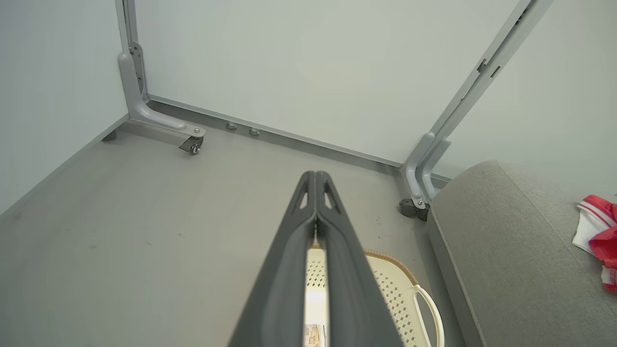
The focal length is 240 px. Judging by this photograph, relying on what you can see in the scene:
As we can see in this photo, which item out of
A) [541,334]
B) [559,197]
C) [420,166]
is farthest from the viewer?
[420,166]

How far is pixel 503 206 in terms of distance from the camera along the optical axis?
0.518m

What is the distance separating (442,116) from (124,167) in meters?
1.027

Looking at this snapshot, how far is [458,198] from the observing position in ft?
2.119

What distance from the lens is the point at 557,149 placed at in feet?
2.840

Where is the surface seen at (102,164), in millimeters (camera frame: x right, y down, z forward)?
(-592, -59, 649)

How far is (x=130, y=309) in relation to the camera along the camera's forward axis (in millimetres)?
442

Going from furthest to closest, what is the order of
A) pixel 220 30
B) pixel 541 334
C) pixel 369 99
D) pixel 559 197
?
1. pixel 369 99
2. pixel 220 30
3. pixel 559 197
4. pixel 541 334

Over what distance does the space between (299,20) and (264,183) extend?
488 millimetres

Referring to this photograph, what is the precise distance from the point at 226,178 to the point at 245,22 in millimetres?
456

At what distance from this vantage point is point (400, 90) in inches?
29.82

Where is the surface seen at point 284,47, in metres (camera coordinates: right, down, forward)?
(-0.073, -0.404, 0.688)

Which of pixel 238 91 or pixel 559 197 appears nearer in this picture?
pixel 559 197

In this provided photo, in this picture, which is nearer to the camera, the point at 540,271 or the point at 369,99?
the point at 540,271

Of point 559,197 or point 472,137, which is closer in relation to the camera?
point 559,197

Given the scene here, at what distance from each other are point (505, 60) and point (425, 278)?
70.0cm

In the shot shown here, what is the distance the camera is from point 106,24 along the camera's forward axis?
1.702 ft

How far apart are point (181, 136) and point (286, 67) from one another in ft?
1.329

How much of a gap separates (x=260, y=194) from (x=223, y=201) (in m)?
0.115

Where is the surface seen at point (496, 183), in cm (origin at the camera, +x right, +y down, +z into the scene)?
(45.6, -0.2, 56.3)

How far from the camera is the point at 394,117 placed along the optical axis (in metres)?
0.822

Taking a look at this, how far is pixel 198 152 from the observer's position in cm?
78.7

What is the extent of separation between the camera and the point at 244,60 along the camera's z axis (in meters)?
0.718
